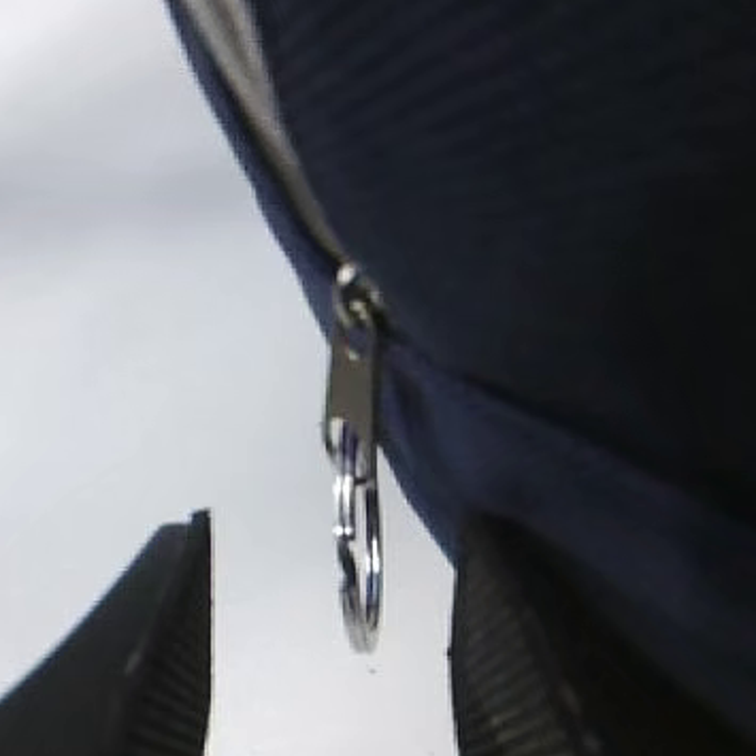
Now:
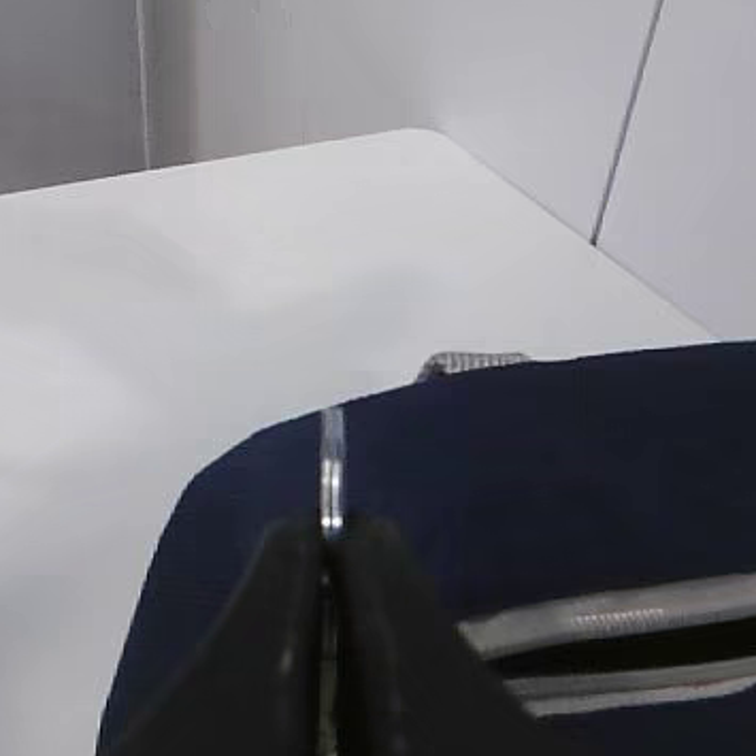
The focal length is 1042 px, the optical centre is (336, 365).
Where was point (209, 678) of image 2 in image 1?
on the gripper
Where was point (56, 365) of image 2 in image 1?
out of view
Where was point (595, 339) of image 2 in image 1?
out of view
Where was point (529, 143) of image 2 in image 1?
out of view
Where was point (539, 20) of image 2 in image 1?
out of view
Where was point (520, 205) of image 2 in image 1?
out of view
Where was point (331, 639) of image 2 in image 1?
on the gripper
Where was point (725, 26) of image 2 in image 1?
out of view
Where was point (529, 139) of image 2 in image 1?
out of view
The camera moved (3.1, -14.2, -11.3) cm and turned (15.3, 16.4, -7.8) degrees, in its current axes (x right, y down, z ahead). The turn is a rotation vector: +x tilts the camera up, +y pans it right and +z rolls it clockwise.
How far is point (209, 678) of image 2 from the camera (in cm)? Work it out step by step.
Same point in image 1: it moves with the camera, so can't triangulate
Depth ≈ 8.3 cm
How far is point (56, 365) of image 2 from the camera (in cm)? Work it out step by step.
Same point in image 1: out of view, so can't triangulate
Depth ≈ 57.8 cm
